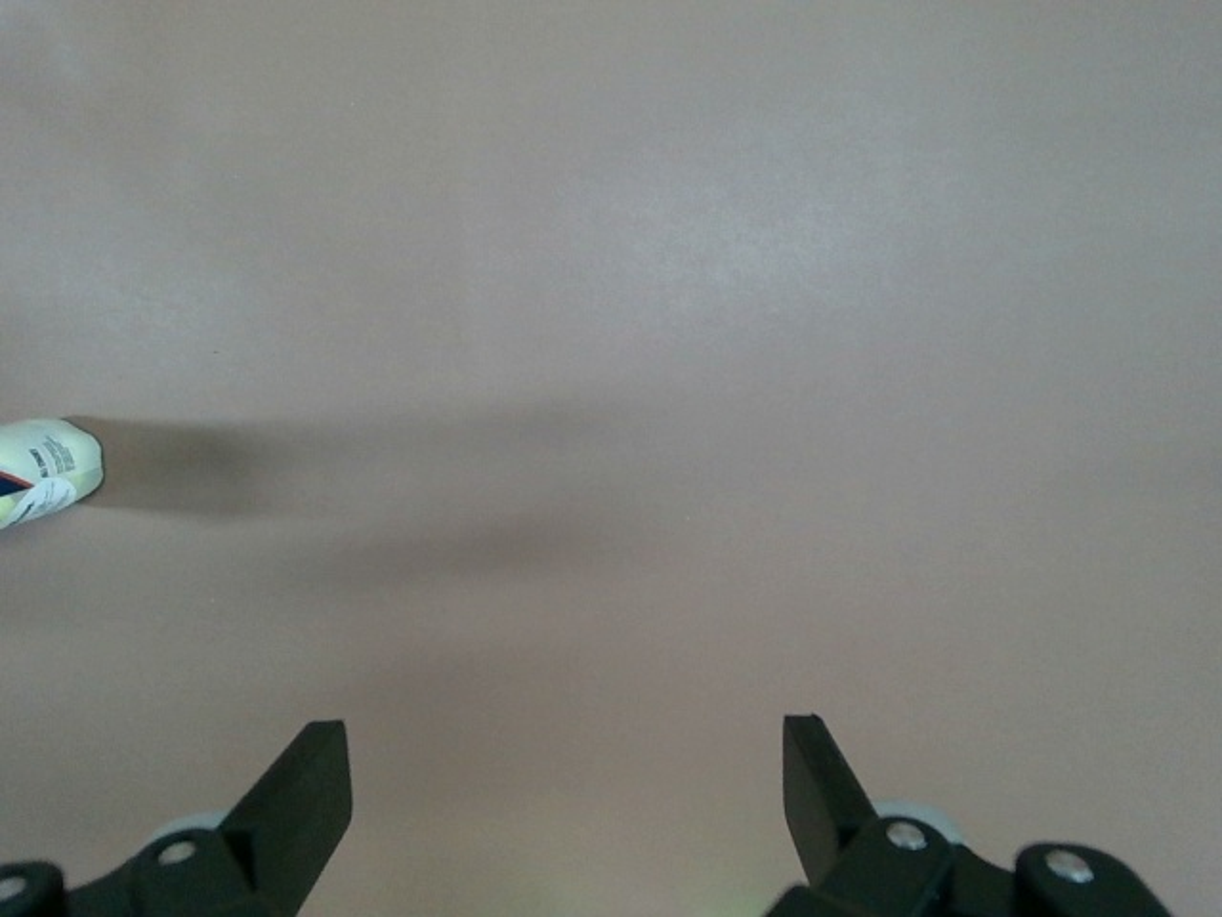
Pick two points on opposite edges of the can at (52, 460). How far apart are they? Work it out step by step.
Actual span ≈ 7.3 cm
Edge pixels: (52, 419), (52, 511)
Apparent span = 511 - 419 = 92 px
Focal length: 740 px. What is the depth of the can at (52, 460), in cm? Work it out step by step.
Depth = focal length · actual span / apparent span = 740 · 7.3 / 92 = 58.7 cm
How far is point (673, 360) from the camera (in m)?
0.586
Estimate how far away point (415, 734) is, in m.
0.655
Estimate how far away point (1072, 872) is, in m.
0.094
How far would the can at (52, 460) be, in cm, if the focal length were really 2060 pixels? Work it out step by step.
Depth = focal length · actual span / apparent span = 2060 · 7.3 / 92 = 163.5 cm
